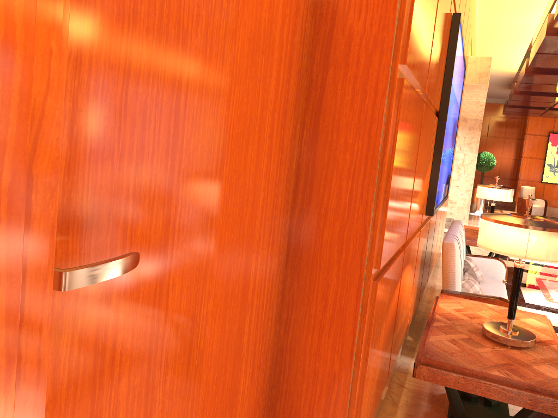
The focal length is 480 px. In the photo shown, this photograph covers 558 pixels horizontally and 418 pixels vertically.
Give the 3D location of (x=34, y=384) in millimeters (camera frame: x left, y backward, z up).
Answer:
(203, -401, -162)

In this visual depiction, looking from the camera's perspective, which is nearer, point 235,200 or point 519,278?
point 235,200

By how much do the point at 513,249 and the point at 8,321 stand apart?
2497 millimetres

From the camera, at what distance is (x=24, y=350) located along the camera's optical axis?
39 cm

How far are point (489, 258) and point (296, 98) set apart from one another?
3.98 m

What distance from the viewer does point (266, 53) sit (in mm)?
1547

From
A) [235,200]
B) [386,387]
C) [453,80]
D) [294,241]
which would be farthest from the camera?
[453,80]

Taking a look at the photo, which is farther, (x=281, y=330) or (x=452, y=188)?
(x=452, y=188)

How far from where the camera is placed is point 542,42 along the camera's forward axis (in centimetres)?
658

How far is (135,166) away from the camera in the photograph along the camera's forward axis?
1024mm

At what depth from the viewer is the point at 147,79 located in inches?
40.3

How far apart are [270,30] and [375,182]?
2.24 feet

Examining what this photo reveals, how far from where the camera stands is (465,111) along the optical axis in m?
11.3

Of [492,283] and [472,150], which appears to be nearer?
[492,283]

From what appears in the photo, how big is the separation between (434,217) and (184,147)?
376cm

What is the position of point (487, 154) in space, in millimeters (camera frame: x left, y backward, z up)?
(-6490, -14995, 1084)

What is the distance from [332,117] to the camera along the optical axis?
6.14 feet

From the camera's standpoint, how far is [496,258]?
505 cm

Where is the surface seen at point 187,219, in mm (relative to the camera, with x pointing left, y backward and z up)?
(235, -1244, -76)

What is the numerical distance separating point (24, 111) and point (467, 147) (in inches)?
548

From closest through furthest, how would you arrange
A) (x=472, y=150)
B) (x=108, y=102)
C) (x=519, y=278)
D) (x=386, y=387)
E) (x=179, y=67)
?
(x=108, y=102)
(x=179, y=67)
(x=519, y=278)
(x=386, y=387)
(x=472, y=150)

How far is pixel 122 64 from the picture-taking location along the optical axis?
0.95 m

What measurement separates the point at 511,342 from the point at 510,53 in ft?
34.4
